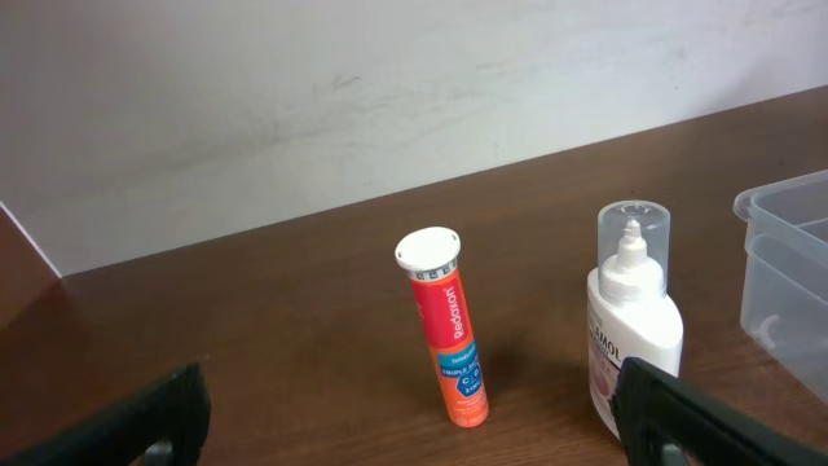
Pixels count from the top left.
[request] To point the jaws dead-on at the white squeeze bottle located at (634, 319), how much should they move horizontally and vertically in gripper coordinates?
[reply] Move 0.11 m to the right and 0.05 m down.
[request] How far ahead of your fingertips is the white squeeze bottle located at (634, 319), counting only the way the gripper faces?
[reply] Roughly 0.09 m.
